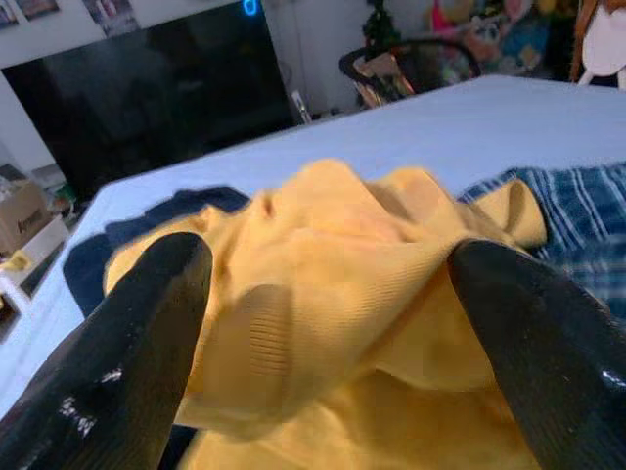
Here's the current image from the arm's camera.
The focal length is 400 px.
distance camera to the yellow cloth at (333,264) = 11.1 cm.
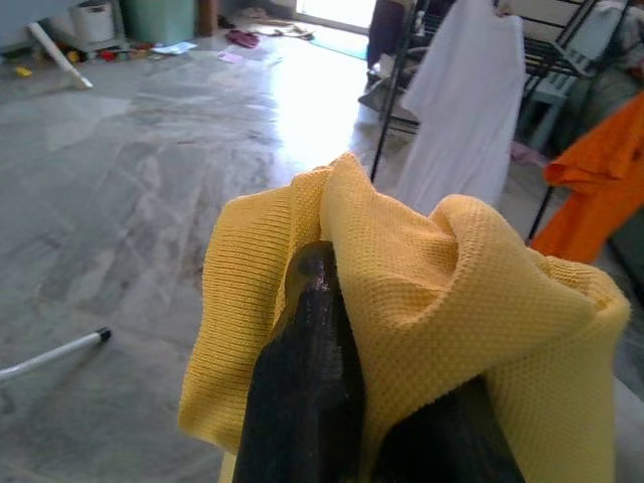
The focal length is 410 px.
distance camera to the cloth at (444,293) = 5.8 cm.
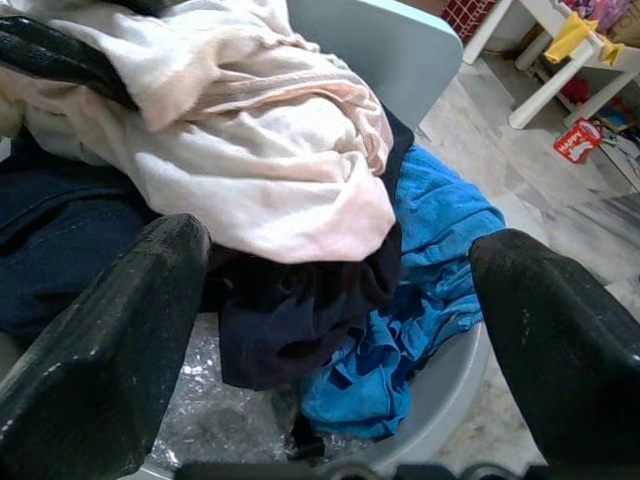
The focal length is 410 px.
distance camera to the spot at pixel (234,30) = 17.7 cm.
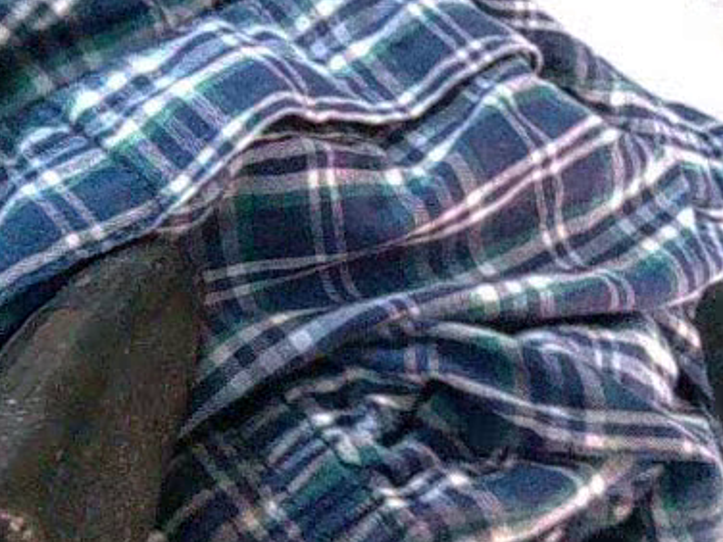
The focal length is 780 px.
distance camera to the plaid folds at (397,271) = 11.9 cm.
